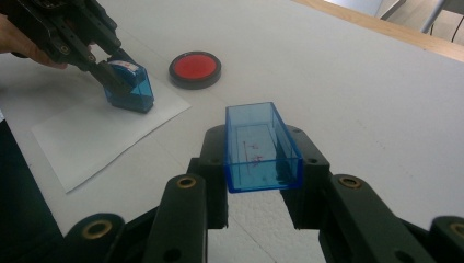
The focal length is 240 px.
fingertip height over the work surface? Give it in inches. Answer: 4.3 inches
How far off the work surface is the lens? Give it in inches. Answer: 7.8 inches
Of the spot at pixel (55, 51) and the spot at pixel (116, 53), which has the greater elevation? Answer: the spot at pixel (55, 51)
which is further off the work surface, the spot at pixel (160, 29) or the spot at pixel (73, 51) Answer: the spot at pixel (73, 51)
